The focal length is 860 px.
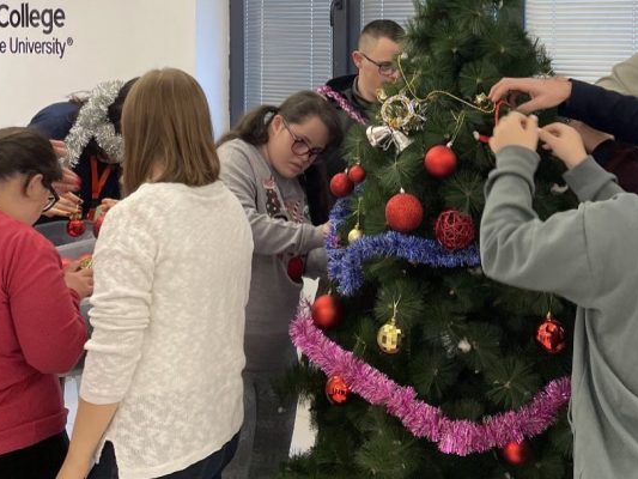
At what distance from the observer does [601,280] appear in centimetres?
128

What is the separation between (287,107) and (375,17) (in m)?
2.34

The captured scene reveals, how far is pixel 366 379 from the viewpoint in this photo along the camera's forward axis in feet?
5.95

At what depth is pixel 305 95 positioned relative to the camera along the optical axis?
250 centimetres

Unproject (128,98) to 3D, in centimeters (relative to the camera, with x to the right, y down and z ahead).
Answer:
(-40, -30, 183)

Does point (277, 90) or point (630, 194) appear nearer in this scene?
point (630, 194)

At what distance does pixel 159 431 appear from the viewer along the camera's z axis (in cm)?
177

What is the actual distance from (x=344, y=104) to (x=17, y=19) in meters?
3.63

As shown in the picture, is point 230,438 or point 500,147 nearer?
point 500,147

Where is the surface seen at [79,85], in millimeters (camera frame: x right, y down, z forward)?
(-1465, -943, 5355)

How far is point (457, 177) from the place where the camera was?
171 centimetres

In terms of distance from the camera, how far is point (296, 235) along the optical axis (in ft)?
7.49

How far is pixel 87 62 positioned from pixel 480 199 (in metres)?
4.12

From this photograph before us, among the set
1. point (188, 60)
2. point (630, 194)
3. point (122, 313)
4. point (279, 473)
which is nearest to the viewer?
point (630, 194)

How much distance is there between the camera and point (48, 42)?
5.51 metres

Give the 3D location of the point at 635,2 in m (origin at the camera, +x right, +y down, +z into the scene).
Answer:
(1.41, -1.05, 3.75)

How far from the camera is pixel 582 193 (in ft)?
4.89

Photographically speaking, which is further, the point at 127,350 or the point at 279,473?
the point at 279,473

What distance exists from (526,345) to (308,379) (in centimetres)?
55

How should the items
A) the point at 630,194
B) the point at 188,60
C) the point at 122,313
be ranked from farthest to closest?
the point at 188,60, the point at 122,313, the point at 630,194

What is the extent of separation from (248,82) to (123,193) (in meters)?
3.30

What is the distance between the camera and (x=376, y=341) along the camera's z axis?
6.00 ft

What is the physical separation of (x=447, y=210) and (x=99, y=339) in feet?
2.41
